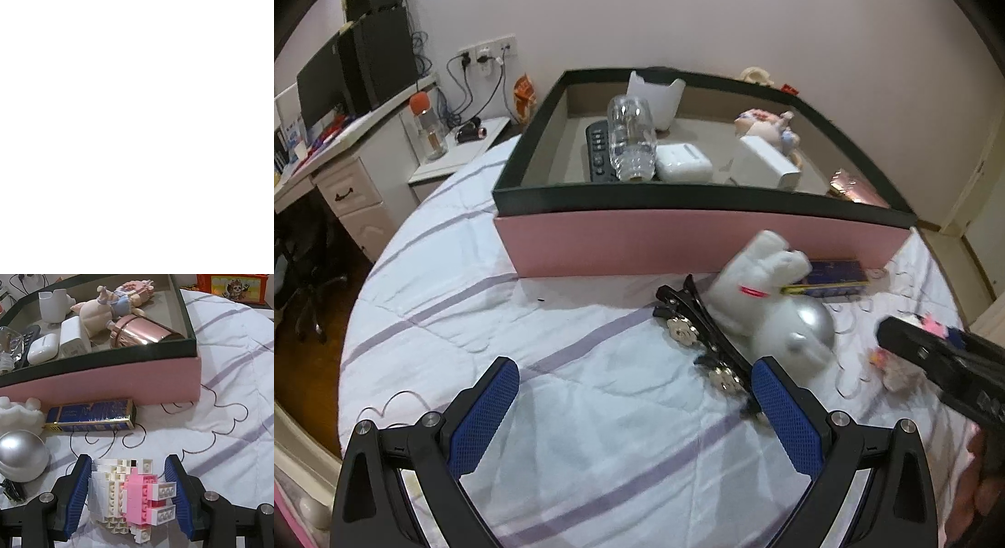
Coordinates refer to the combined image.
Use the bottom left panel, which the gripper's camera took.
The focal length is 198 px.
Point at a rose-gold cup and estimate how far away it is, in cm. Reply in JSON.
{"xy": [144, 335], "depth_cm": 14.0}
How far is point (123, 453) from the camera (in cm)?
14.4
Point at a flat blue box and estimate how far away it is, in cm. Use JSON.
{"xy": [91, 412], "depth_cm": 15.6}
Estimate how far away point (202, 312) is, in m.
0.213
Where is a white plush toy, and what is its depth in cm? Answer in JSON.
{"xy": [15, 412], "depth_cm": 14.1}
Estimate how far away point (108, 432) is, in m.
0.157
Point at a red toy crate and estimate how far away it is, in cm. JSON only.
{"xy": [230, 283], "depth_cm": 65.2}
